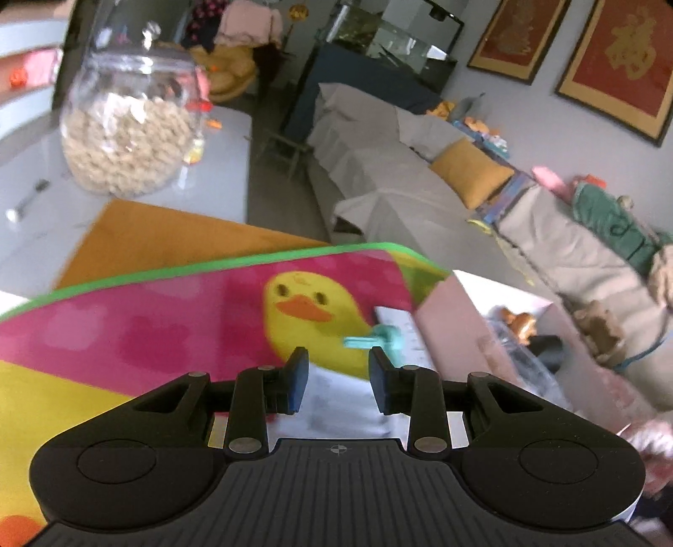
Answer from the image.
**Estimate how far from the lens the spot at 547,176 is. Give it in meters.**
1.023 m.

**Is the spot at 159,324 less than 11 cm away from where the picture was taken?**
No.

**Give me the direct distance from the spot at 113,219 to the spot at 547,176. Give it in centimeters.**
137.1 cm.

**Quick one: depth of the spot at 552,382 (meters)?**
0.239 m.

